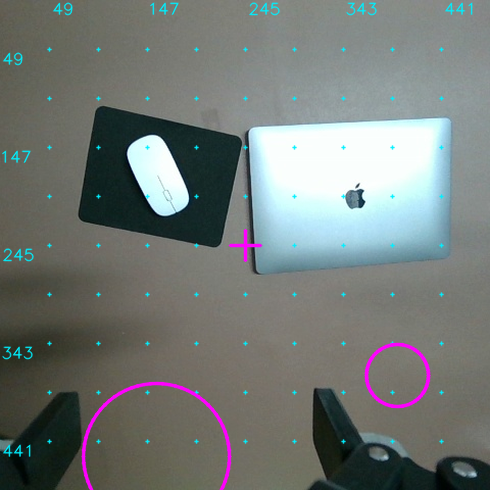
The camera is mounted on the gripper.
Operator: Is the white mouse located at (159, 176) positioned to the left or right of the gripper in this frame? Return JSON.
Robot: {"estimate": "left"}
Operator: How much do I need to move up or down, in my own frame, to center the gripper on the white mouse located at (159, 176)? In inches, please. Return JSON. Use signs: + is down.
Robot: {"down_in": -5.1}
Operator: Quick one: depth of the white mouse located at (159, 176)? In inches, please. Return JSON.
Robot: {"estimate_in": 21.2}
